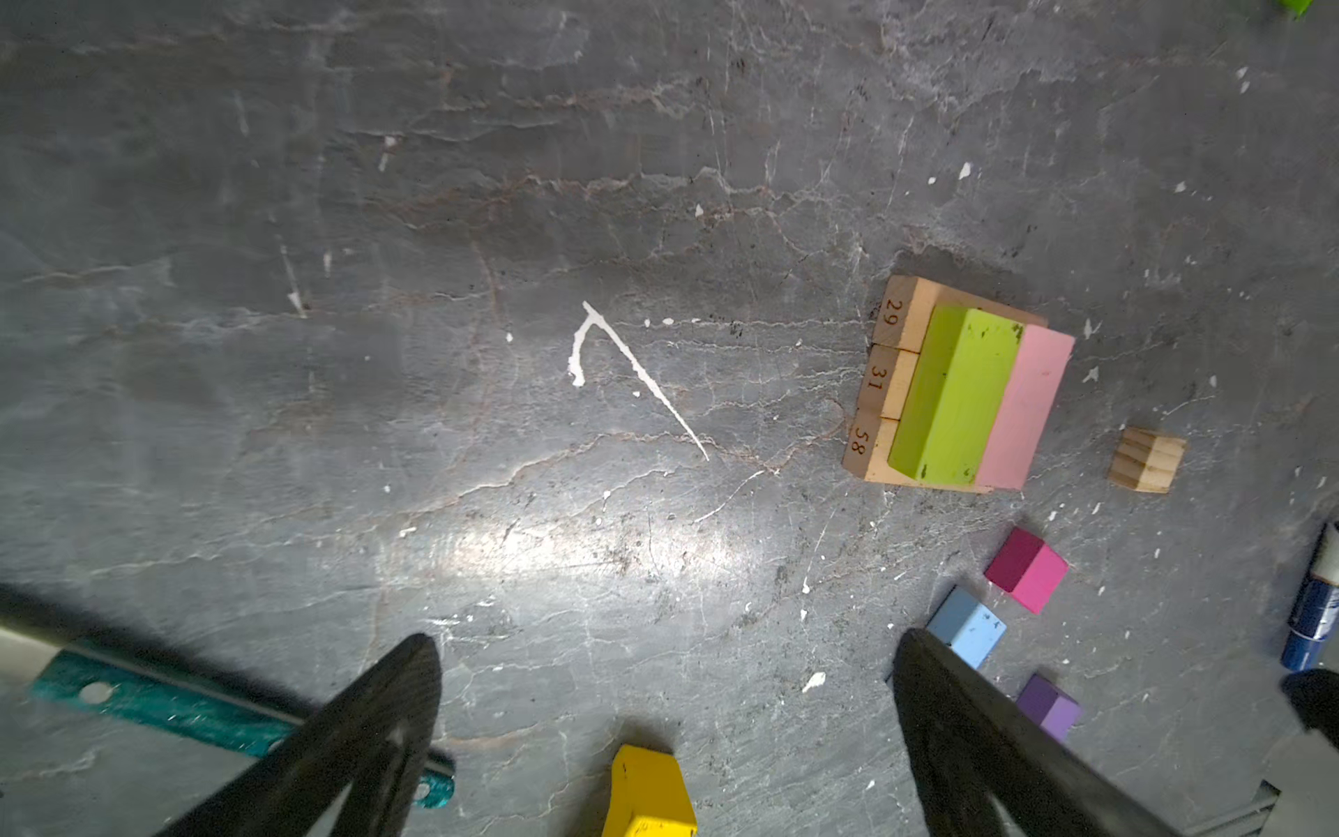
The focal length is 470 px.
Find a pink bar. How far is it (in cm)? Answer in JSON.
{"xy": [1043, 350], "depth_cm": 17.7}
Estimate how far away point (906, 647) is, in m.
0.091
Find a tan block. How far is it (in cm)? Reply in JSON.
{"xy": [890, 367], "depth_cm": 17.7}
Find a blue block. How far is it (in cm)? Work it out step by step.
Location: (969, 629)
Endpoints: (940, 605), (992, 648)
Size in pixels = √((992 − 940)² + (648 − 605)²) = 67 px
Physical size ≈ 3.2 cm
Distance = focal length × physical size / size in pixels = 470 × 3.2 / 67 = 22.4 cm
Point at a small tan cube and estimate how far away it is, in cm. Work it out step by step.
Location: (1151, 455)
Endpoints: (1116, 450), (1176, 470)
Size in pixels = √((1176 − 1116)² + (470 − 450)²) = 63 px
Physical size ≈ 3.3 cm
Distance = focal length × physical size / size in pixels = 470 × 3.3 / 63 = 24.6 cm
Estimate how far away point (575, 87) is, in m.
0.133
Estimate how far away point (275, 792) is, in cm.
6.2
